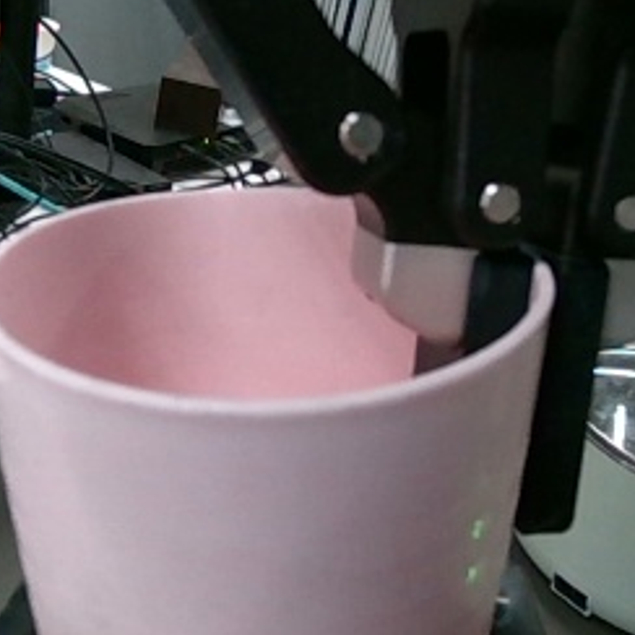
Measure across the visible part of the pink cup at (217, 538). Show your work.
Actual size ≈ 5.7 cm
Opposite edges: (19, 538), (508, 538)
Size in pixels = 508 - 19 = 489 px
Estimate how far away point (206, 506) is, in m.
0.10
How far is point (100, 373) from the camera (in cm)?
14.3
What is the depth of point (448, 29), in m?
0.12
